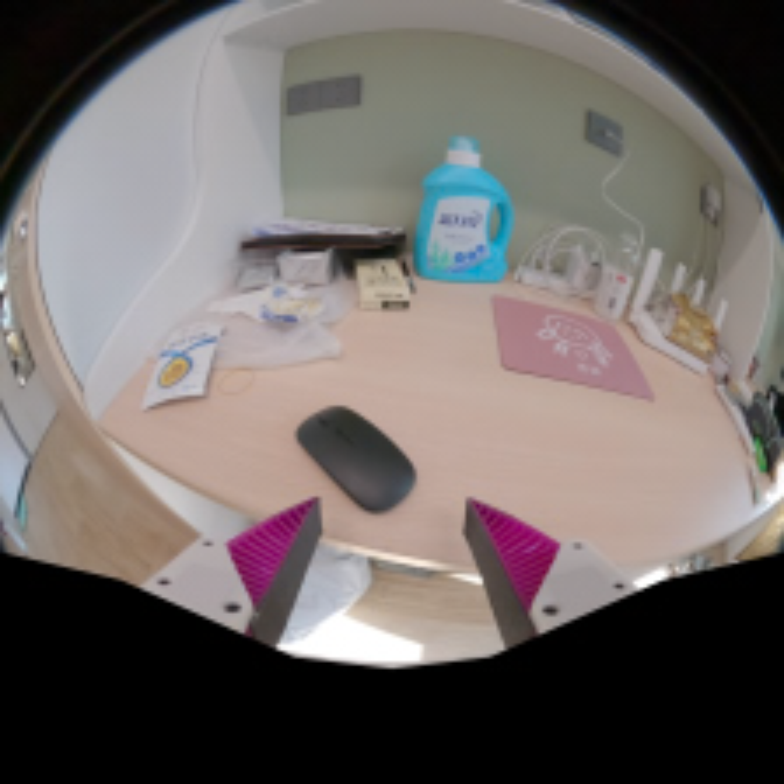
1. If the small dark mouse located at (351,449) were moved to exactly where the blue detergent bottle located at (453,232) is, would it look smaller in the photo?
Yes.
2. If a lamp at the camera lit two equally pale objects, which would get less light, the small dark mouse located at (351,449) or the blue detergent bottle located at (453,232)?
The blue detergent bottle.
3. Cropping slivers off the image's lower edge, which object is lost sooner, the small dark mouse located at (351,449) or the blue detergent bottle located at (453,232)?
The small dark mouse.
